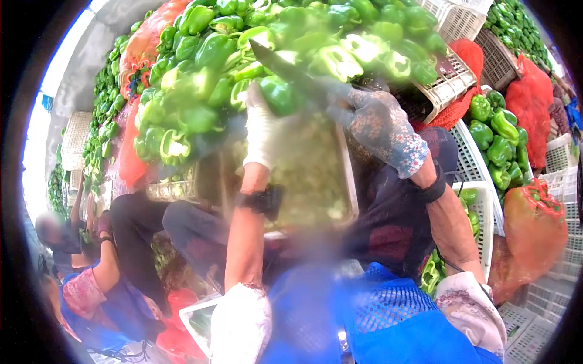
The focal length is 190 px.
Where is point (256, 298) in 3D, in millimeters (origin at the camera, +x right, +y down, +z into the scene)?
(-65, 141, 202)

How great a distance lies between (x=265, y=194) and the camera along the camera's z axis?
0.30 m

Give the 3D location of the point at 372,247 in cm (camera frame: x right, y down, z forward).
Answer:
(11.7, 10.8, 31.4)

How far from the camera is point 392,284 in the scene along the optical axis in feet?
0.99

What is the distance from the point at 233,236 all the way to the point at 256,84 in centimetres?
27.9

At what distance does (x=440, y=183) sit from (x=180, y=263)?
45.65 inches

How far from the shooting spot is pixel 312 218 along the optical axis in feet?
1.73

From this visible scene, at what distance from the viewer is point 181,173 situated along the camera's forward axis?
1.479 ft

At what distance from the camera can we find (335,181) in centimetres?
58.3

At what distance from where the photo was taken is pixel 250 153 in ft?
0.97

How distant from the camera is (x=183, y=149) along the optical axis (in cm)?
38.4

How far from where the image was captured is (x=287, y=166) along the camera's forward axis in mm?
553

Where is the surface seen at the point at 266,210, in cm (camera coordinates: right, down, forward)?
(-6.8, 3.7, 30.1)

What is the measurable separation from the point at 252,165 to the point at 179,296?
90.3cm

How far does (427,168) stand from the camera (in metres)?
0.19
